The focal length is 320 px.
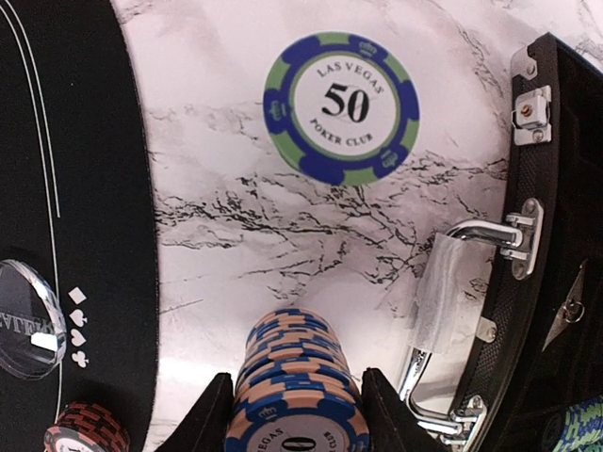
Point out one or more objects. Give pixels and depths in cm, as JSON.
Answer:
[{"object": "chip case", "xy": [556, 235], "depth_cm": 10.7}, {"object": "round black mat", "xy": [75, 141], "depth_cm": 11.4}]

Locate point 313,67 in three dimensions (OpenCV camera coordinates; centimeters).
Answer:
(0.5, -3.8, 7.2)

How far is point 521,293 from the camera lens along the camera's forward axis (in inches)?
4.62

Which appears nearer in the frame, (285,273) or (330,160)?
(330,160)

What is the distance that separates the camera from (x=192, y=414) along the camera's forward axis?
0.068 m

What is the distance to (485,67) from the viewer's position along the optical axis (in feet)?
0.439

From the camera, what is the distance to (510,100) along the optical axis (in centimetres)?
13.7

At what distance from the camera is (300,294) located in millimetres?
132

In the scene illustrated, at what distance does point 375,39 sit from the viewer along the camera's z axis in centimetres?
12.7

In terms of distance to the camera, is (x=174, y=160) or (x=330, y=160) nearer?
(x=330, y=160)

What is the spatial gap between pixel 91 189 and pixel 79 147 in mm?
20

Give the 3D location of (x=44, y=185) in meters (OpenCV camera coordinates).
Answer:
(-0.110, -0.017, 0.114)

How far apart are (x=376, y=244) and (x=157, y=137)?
101 mm

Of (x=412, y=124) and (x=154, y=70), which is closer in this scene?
(x=412, y=124)

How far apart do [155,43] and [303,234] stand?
105mm

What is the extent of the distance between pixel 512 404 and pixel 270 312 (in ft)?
0.396

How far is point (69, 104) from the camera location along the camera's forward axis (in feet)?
0.368

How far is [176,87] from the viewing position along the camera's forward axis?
0.120m
